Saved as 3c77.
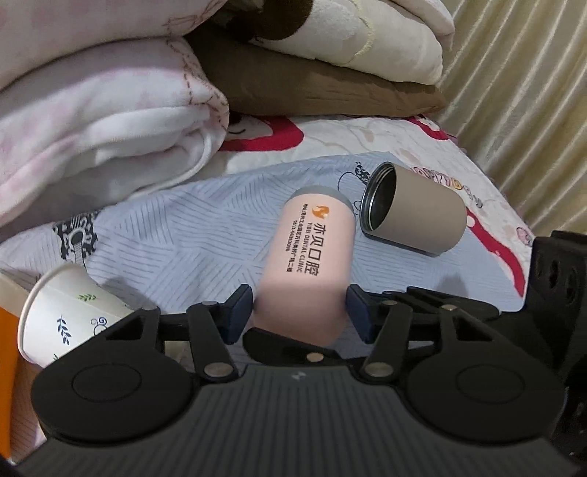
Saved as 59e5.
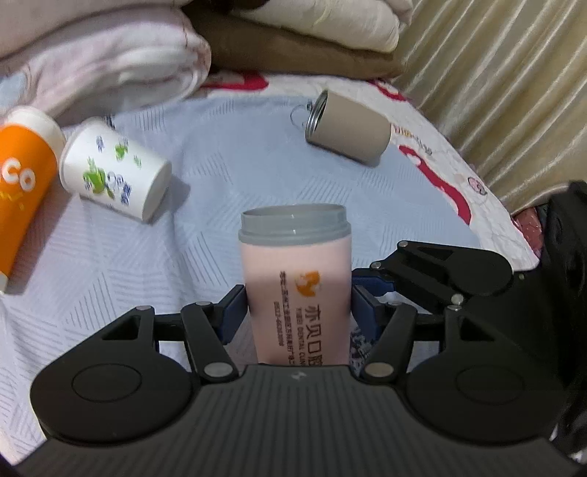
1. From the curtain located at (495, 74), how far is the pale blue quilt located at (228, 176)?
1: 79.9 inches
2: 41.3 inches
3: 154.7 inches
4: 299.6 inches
2
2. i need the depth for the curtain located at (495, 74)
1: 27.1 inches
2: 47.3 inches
1
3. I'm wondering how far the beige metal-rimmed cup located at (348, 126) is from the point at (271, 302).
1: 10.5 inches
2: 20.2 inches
1
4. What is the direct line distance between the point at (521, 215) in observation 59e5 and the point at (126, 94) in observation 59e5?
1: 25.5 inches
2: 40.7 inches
2
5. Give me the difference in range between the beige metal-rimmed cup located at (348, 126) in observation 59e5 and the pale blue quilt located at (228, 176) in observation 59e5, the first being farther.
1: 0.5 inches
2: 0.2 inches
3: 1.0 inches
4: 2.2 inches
4
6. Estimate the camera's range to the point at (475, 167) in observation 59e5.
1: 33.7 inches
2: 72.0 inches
1
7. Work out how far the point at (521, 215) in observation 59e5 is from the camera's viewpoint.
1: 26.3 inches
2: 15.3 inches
1
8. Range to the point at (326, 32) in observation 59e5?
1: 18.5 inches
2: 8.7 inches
1
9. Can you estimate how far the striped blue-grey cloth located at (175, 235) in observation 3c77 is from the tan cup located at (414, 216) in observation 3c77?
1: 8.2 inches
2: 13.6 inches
1
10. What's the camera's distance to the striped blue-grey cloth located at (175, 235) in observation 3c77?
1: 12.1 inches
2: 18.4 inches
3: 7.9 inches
3
